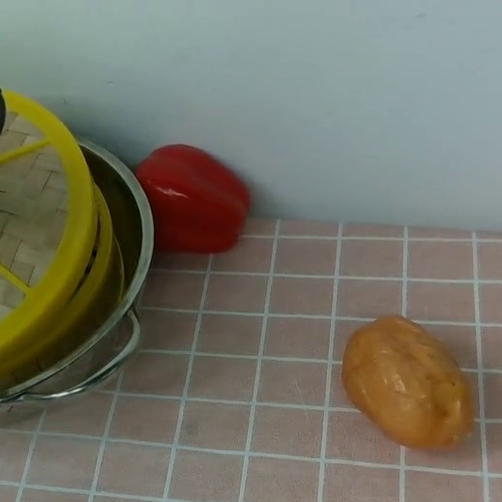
Tell me if the orange potato would slide into a 10 cm opening without touching the sides.
A: No
B: Yes
Answer:
B: Yes
Give an estimate of the overall length of the orange potato.
A: 19.5 cm
B: 9.3 cm
Answer:
B: 9.3 cm
Identify whichever of the red pepper and the orange potato lies farther from the camera.
A: the orange potato
B: the red pepper
Answer:
B: the red pepper
